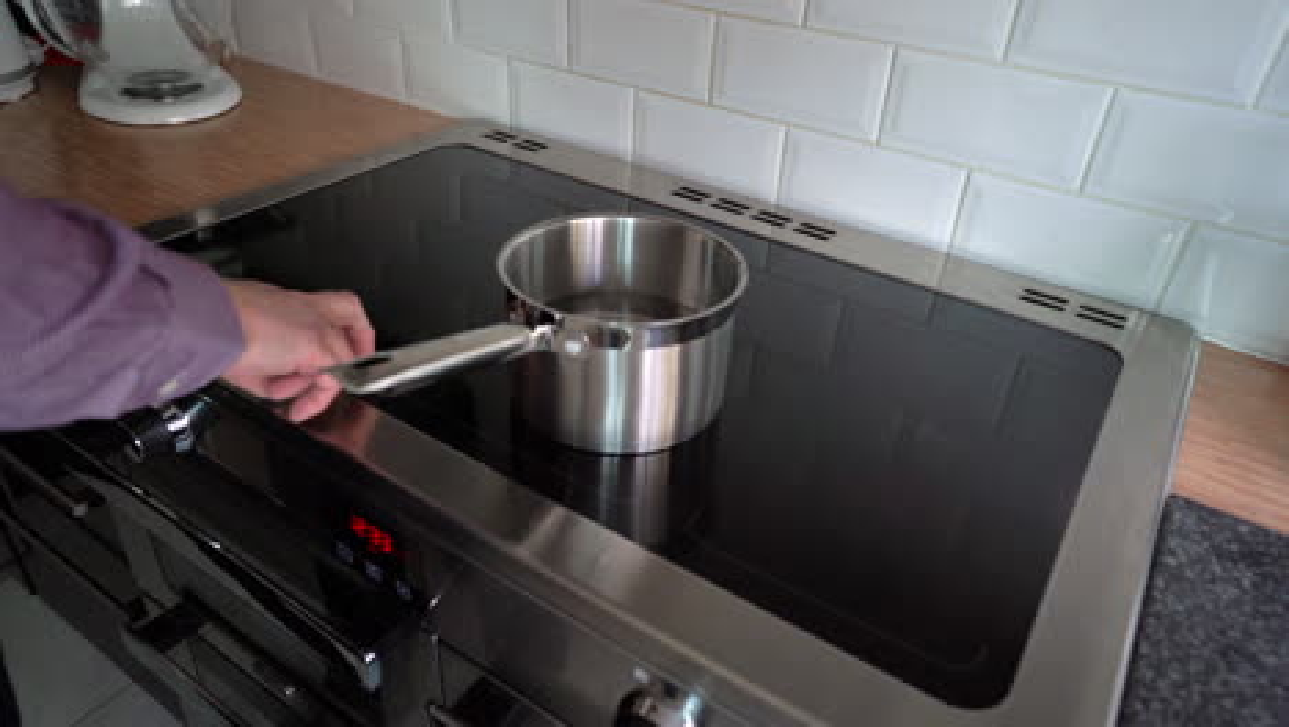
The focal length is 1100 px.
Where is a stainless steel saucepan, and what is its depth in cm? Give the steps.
Position in the image: (596, 331)
Edge pixels: (337, 375), (734, 309)
Apparent size = sqrt((734 - 337)^2 + (375 - 309)^2) = 402 px
Physical size: about 25.5 cm
Depth = focal length * physical size / apparent size = 1100 * 25.5 / 402 = 69.8 cm
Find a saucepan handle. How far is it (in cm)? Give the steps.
Position in the image: (439, 356)
Edge pixels: (337, 378), (549, 331)
Apparent size = sqrt((549 - 337)^2 + (378 - 331)^2) = 217 px
Physical size: about 12.3 cm
Depth = focal length * physical size / apparent size = 1100 * 12.3 / 217 = 62.4 cm
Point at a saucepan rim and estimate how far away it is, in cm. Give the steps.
Position in the image: (621, 218)
Edge pixels: (497, 257), (747, 285)
Apparent size = sqrt((747 - 497)^2 + (285 - 257)^2) = 252 px
Physical size: about 17.6 cm
Depth = focal length * physical size / apparent size = 1100 * 17.6 / 252 = 76.8 cm
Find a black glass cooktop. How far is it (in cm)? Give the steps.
Position in the image: (808, 436)
Edge pixels: (213, 229), (1056, 543)
Apparent size = sqrt((1056 - 213)^2 + (543 - 229)^2) = 900 px
Physical size: about 60.9 cm
Depth = focal length * physical size / apparent size = 1100 * 60.9 / 900 = 74.4 cm
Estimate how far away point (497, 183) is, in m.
1.09
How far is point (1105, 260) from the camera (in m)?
0.90
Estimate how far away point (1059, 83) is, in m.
0.86
